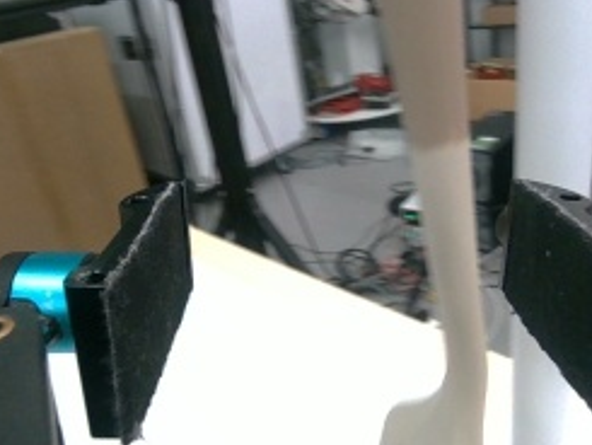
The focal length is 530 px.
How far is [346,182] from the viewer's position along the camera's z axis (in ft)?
8.470

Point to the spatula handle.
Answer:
[443,187]

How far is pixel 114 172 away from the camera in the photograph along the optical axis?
2.111 metres

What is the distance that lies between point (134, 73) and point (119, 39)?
158mm

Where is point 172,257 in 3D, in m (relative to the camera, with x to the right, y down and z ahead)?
(-0.022, 0.006, 0.092)

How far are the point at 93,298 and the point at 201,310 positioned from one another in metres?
0.550

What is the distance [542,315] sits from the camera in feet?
0.302

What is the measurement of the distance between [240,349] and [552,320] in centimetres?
46.8

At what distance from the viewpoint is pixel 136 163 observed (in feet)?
7.105

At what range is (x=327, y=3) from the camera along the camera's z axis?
287.8 cm

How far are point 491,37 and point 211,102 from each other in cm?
259.0

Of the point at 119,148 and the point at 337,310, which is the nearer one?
the point at 337,310

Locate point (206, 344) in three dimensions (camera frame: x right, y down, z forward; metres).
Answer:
(-0.092, 0.125, 0.547)

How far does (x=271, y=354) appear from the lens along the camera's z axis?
0.517m

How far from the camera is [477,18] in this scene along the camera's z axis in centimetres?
319.0

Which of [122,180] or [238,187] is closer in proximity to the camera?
[238,187]

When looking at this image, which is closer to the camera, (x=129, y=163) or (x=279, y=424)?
(x=279, y=424)

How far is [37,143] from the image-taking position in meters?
1.884
